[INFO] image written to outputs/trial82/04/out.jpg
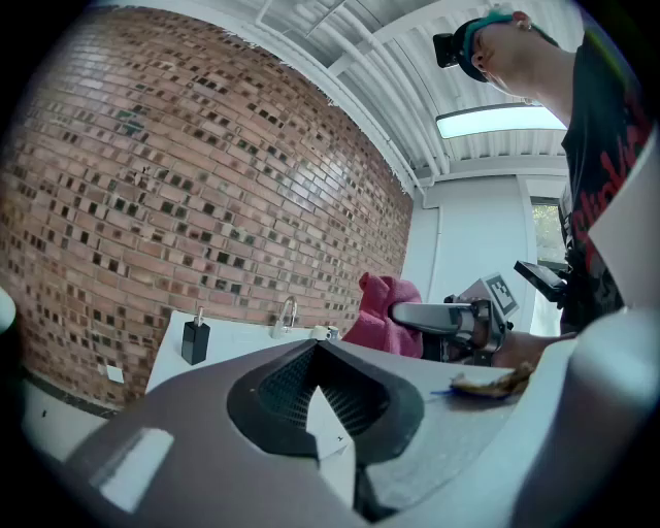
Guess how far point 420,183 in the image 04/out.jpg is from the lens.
177.5 cm
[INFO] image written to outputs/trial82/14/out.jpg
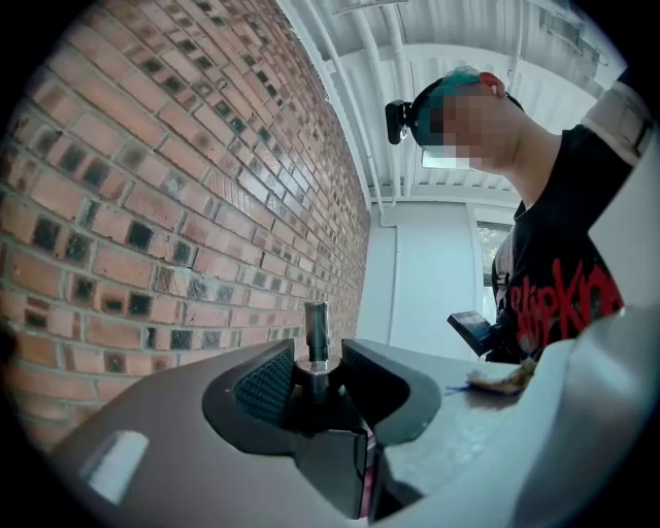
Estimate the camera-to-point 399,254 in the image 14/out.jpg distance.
186.6 cm
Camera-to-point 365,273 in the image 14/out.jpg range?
196.2 cm
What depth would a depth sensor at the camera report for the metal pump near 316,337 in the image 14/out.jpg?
9.3 cm
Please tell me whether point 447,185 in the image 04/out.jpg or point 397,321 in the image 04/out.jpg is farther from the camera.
Point 447,185 in the image 04/out.jpg
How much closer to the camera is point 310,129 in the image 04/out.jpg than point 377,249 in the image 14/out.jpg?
115.4 cm
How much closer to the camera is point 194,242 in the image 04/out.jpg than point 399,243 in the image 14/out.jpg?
135.5 cm
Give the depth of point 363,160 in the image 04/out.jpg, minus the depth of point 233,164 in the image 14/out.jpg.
88.2 cm
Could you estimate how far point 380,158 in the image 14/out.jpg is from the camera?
168.2 cm
